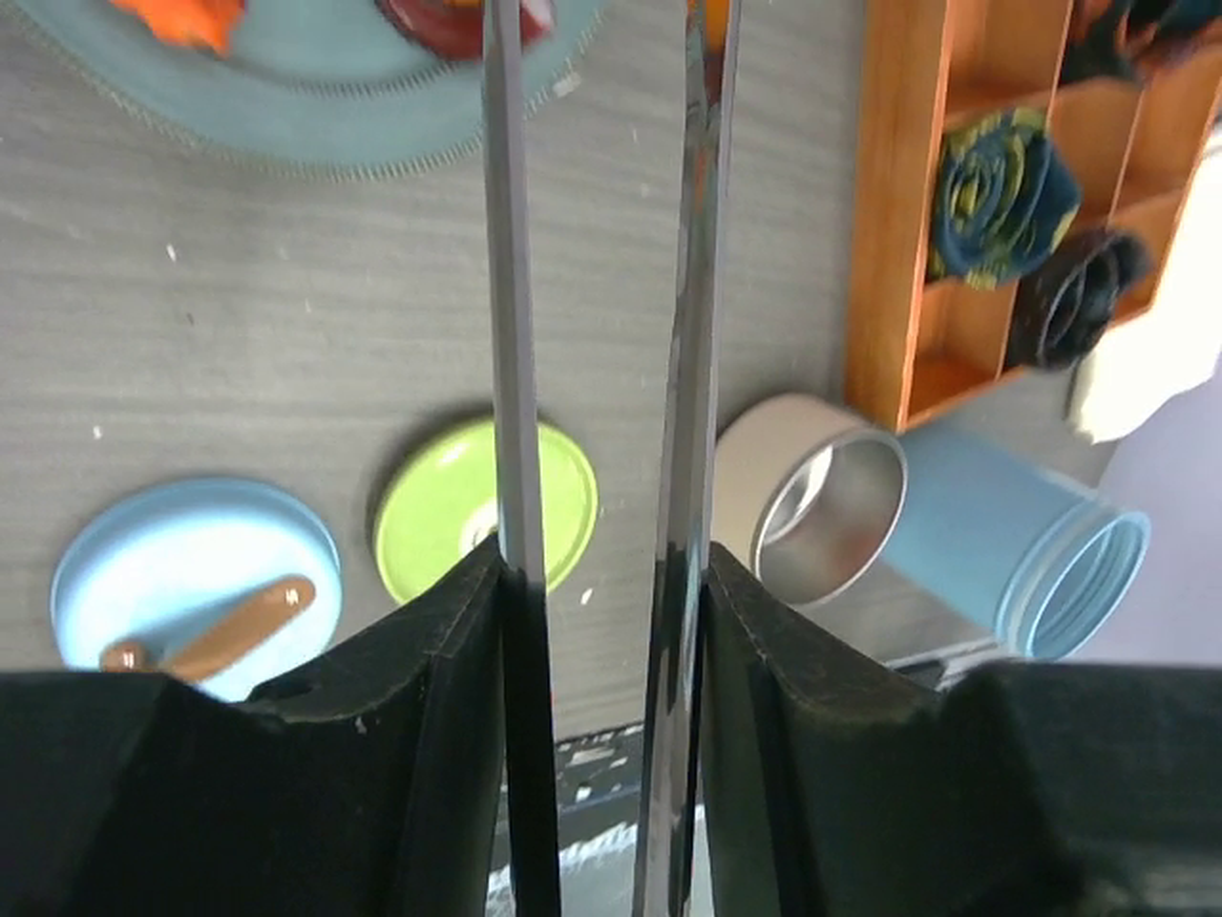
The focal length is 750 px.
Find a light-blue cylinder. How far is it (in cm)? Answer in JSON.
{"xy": [1007, 539], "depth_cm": 42.2}
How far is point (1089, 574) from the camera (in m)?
0.47
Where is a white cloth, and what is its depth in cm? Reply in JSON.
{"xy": [1159, 354], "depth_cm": 61.8}
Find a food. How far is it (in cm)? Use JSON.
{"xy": [434, 29], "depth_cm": 25.1}
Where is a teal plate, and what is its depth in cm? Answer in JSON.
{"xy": [319, 90], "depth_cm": 25.1}
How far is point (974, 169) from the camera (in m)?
0.39
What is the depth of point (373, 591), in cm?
36.7
